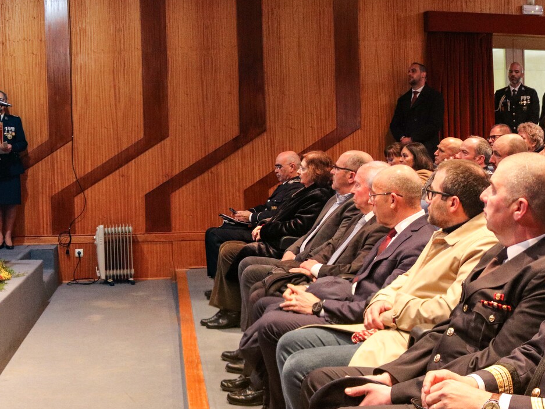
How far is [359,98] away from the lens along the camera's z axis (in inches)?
305

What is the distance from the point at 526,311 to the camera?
2.12 m

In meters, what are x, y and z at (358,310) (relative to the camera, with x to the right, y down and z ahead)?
(0.32, 0.40, 2.99)

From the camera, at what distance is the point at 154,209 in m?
7.58

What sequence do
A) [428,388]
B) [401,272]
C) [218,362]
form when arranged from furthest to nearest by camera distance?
[218,362] → [401,272] → [428,388]

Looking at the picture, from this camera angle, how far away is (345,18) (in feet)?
25.0

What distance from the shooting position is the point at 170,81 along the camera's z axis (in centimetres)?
751

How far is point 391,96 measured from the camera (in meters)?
7.83

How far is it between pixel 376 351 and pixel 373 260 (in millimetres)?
656

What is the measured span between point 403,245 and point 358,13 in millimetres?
5074

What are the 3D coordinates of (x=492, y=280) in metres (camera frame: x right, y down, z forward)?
(0.62, 0.21, 2.27)

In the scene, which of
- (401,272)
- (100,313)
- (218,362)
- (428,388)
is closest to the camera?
(428,388)

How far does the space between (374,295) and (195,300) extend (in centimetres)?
322

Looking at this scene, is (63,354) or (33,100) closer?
(63,354)

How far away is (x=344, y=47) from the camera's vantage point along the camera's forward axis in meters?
7.64

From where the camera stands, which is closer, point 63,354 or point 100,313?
point 63,354

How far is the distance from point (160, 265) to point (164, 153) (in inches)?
43.5

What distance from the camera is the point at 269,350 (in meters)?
3.24

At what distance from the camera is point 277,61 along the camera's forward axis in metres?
7.58

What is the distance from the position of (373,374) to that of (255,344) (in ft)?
3.83

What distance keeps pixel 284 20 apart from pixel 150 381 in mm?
4418

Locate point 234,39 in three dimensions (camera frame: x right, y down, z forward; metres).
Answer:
(-0.39, -1.62, 7.51)

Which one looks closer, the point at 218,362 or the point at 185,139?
the point at 218,362
